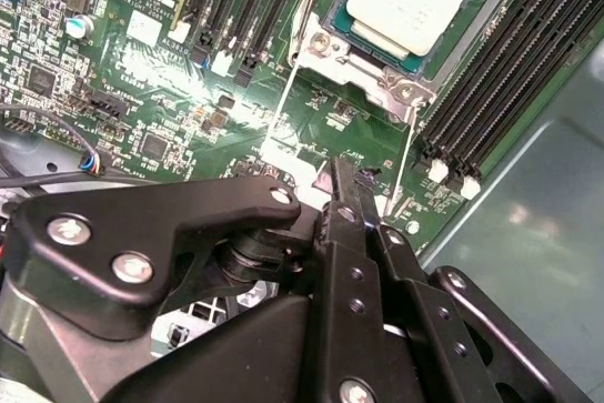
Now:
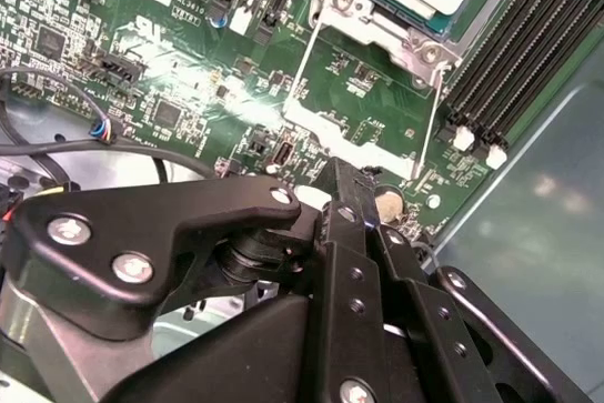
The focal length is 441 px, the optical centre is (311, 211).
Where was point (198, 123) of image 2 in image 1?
[184, 155]
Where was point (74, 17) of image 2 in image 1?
[64, 57]
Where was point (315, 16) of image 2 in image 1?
[294, 56]
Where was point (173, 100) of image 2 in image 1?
[160, 133]
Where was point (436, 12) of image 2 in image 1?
[410, 53]
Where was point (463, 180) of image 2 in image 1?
[441, 207]
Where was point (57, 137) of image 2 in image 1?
[49, 165]
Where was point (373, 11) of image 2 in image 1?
[349, 52]
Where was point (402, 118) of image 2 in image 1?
[380, 150]
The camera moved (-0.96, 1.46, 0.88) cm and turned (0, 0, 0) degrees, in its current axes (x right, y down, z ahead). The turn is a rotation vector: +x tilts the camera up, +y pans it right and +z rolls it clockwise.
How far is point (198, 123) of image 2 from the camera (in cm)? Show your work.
Match in image 1: (184, 155)
Lens distortion: small
Without the rotation = (184, 155) rotated by (0, 0, 0) degrees = (184, 155)
Shift in y = 155 − 123 = 32 px
Pixels from centre = 155 − 211 = -56 px
Depth = (focal length × move down − pixels from centre × move ahead) ÷ shift = (441 × 1.46 − (-56) × 0.88) ÷ 32 = (643.86 − (-49.28)) ÷ 32 = 693.14 ÷ 32 = 21.7 cm
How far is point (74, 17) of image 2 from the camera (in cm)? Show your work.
Match in image 1: (64, 57)
Lens distortion: small
Without the rotation = (64, 57) rotated by (0, 0, 0) degrees = (64, 57)
Shift in y = 57 − 17 = 40 px
Pixels from centre = 57 − 211 = -154 px
Depth = (focal length × move down − pixels from centre × move ahead) ÷ shift = (441 × 1.46 − (-154) × 0.88) ÷ 40 = (643.86 − (-135.52)) ÷ 40 = 779.38 ÷ 40 = 19.5 cm
